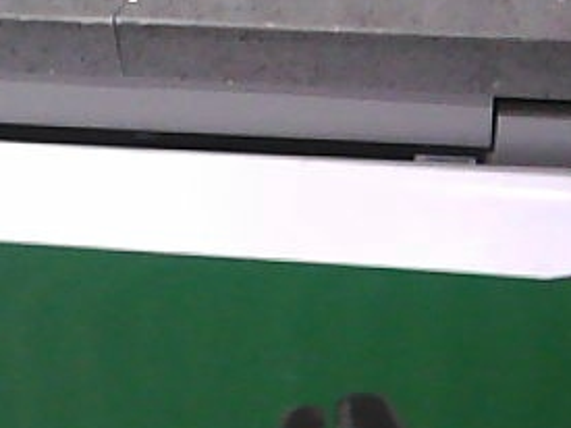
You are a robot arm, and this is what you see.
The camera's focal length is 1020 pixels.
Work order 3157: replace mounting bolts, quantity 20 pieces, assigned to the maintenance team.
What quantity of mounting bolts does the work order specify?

The work order specifies 20 pieces.

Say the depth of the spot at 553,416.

15.0 inches

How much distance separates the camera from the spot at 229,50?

24.0 inches

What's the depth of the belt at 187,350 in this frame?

16.6 inches

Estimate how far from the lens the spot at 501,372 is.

15.8 inches

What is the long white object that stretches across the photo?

It is a plain white strip that looks like a rail or panel.

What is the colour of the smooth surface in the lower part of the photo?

Dark green.

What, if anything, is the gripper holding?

The gripper does not appear to be holding anything.

